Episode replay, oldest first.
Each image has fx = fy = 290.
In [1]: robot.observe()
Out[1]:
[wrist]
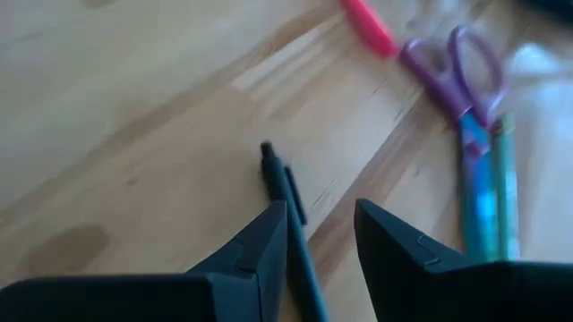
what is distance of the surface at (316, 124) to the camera about 164 mm
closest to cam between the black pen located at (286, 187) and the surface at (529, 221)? the black pen located at (286, 187)
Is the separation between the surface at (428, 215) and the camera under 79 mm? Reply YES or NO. NO
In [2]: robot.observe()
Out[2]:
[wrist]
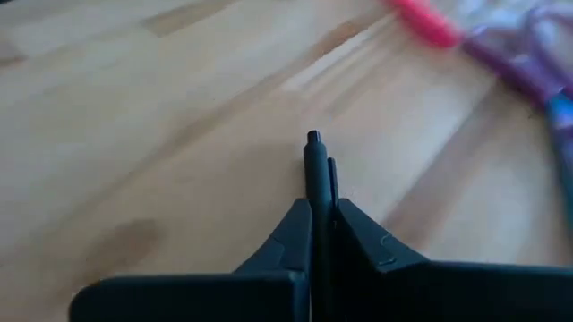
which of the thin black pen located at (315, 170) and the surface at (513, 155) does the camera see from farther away the surface at (513, 155)
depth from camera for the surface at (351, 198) about 131 mm
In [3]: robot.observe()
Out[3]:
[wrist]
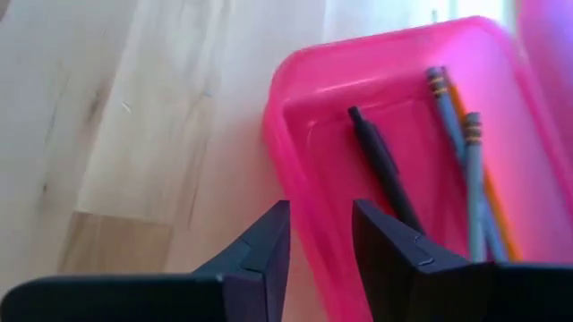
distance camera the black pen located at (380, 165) about 150 mm
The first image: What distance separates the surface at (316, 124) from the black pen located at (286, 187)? about 47 mm
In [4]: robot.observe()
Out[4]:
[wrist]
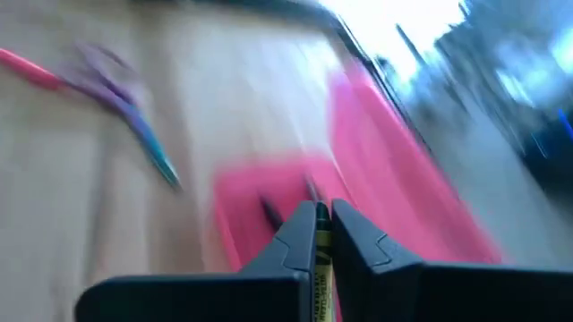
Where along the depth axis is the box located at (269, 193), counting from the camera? about 320 mm
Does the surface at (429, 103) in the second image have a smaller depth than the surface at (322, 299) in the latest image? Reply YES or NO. NO
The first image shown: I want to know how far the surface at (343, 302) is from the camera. about 116 mm
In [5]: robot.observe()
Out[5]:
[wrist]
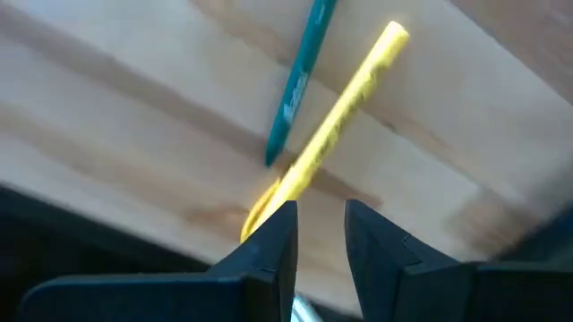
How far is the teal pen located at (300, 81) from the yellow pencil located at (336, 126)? about 28 mm
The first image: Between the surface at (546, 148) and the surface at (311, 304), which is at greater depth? the surface at (546, 148)
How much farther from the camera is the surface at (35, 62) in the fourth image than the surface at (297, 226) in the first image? 185 mm
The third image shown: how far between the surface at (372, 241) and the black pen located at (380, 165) about 77 mm
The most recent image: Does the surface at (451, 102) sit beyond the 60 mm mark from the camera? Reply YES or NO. YES
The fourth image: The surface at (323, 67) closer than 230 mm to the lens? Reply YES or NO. NO
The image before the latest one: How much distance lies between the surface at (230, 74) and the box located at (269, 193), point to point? about 198 mm
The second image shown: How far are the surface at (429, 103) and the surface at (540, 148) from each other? about 60 mm
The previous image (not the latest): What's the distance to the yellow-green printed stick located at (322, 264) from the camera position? about 90 mm
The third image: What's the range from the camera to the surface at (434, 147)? about 167 mm
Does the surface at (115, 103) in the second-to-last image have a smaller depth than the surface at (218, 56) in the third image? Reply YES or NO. NO
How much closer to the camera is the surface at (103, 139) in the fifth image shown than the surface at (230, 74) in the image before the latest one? 270 mm
